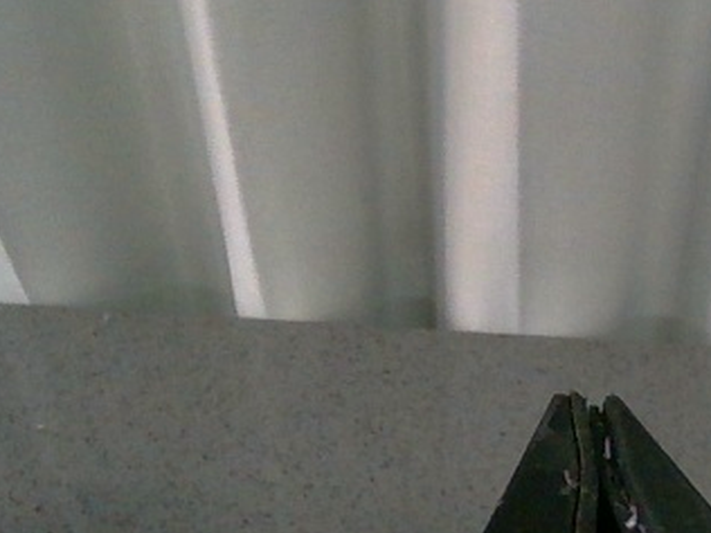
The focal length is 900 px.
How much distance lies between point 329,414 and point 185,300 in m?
0.183

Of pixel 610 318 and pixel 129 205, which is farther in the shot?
pixel 129 205

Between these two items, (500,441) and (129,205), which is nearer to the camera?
(500,441)

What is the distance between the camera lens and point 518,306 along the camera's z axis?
0.520m

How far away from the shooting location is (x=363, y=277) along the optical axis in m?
0.575

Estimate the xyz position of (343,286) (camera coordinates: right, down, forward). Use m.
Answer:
(-0.006, 0.012, 0.572)

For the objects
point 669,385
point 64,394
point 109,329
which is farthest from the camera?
point 109,329

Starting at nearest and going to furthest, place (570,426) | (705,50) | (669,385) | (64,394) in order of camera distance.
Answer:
(570,426)
(705,50)
(669,385)
(64,394)

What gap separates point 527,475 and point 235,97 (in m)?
0.411

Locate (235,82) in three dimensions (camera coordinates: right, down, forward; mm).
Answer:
(-60, -95, 467)

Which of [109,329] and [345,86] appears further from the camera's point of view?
[109,329]

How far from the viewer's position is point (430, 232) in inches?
21.45

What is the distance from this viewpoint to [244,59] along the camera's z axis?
46.2 cm

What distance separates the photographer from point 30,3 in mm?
496

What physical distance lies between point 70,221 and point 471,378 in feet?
0.865

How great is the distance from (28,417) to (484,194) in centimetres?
27.3

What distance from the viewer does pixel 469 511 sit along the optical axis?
428mm

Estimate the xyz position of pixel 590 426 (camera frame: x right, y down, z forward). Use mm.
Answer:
(24, 16, 90)

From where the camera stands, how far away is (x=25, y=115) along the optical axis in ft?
1.730

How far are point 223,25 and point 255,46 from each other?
0.019 meters

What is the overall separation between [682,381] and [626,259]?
8.0 centimetres

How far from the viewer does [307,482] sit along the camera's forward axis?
0.454 m

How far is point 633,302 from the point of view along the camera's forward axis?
544mm
